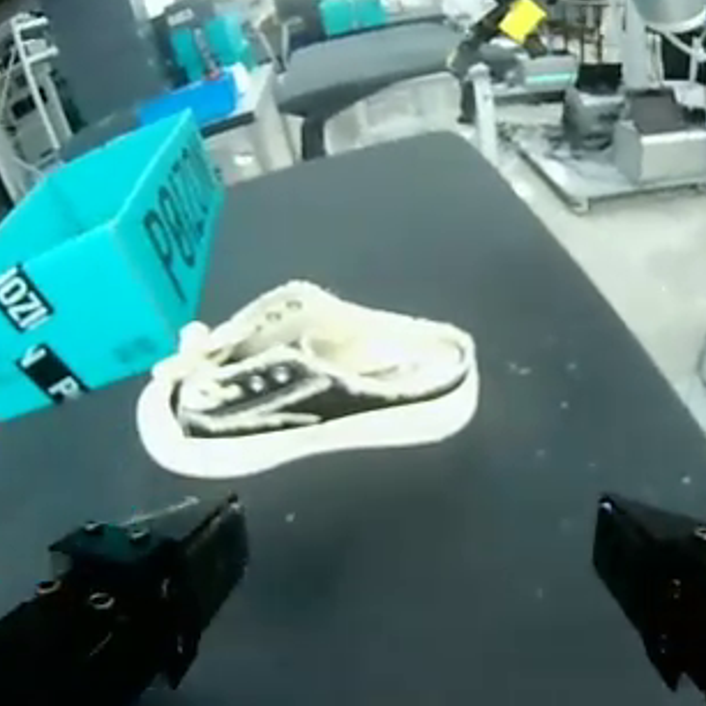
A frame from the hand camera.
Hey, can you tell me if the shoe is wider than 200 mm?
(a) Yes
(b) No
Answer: b
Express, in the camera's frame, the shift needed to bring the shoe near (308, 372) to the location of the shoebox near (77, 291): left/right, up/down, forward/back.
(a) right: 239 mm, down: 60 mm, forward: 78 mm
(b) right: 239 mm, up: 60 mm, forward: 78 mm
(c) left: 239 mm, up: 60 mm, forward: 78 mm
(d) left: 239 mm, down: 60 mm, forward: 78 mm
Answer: c
